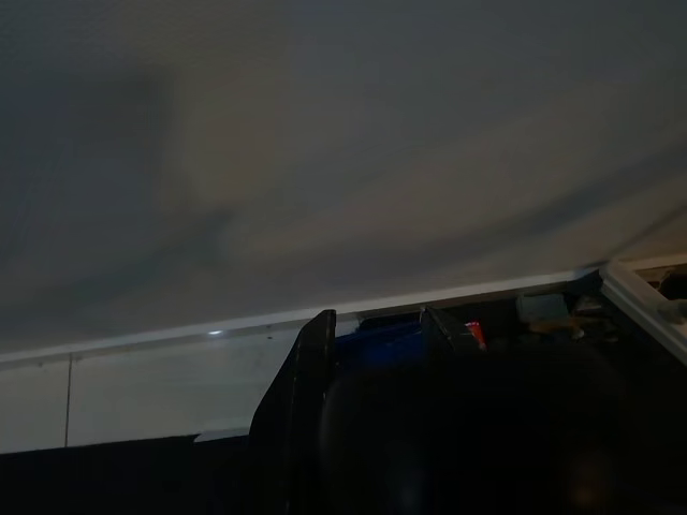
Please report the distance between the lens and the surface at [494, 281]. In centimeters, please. The depth is 54.3 centimeters.
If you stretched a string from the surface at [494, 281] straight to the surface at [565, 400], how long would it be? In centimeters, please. Somewhere around 49.4 centimeters.
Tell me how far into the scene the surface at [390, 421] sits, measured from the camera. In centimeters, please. 7.2 centimeters, roughly.
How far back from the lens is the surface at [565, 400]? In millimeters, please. I'd estimate 71 millimeters.
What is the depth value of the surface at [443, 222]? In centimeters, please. 36.5 centimeters or so.
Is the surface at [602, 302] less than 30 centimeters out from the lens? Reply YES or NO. NO.
